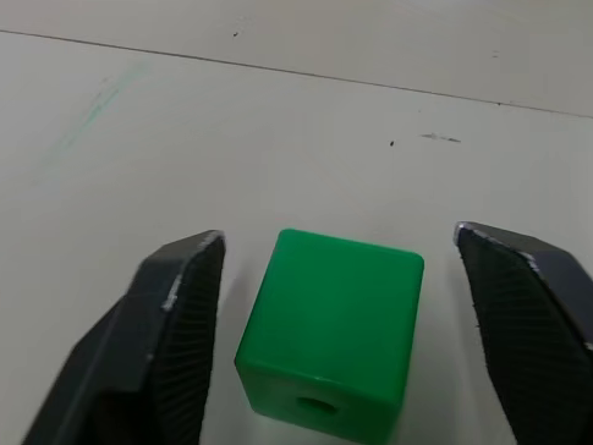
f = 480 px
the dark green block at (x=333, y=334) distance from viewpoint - 8 centimeters
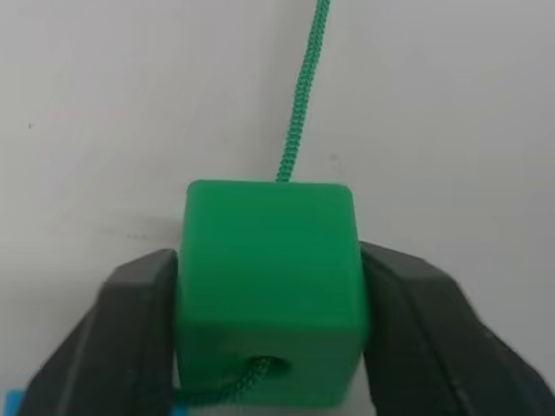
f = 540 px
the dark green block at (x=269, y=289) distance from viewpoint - 8 centimeters
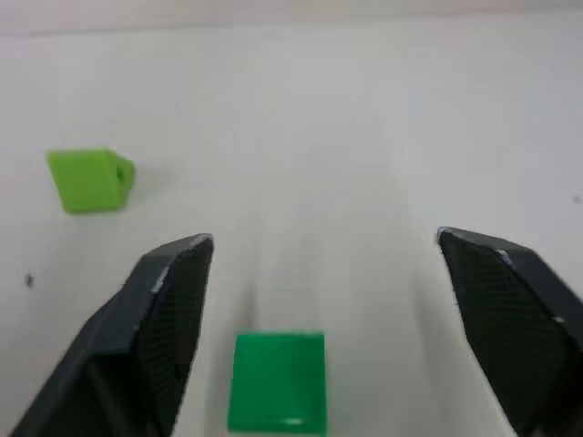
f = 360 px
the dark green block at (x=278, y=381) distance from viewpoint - 11 centimeters
